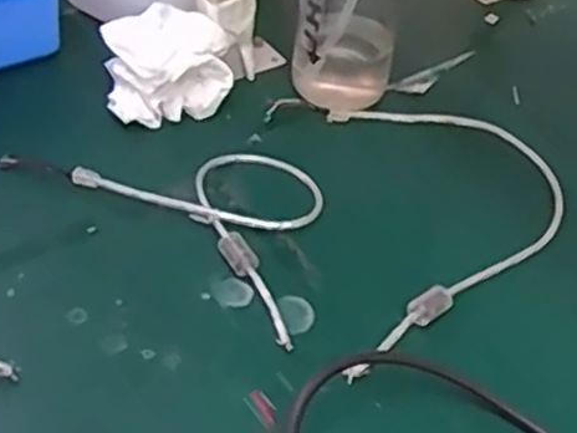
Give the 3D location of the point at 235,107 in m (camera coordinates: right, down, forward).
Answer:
(-0.038, -0.078, 0.600)

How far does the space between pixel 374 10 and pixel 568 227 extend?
0.212 metres

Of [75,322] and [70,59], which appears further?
[70,59]

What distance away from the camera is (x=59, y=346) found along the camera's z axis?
0.466m

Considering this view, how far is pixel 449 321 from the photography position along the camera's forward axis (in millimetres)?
490

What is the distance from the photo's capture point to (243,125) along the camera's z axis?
0.590 m

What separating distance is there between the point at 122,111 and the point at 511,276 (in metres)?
0.281

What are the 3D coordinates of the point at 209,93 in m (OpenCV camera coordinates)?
(-0.055, -0.086, 0.584)

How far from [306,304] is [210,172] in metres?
0.118

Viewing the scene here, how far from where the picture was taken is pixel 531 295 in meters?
0.515

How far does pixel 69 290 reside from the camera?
0.484 meters

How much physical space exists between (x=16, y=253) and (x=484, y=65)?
0.394 metres

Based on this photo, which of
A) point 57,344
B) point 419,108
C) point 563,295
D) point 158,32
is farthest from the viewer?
point 419,108

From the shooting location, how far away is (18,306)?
0.472 meters

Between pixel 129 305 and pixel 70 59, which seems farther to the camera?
pixel 70 59

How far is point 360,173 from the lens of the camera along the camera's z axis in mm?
577

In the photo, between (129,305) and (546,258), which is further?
(546,258)

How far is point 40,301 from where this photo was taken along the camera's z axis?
0.477 m

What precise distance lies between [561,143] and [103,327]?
0.359m

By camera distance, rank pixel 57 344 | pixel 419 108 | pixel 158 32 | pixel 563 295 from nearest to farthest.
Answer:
pixel 57 344 → pixel 563 295 → pixel 158 32 → pixel 419 108

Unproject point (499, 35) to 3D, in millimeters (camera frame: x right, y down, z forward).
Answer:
(186, -160, 722)

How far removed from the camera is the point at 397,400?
45.2 cm

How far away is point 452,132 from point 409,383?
21.9 cm
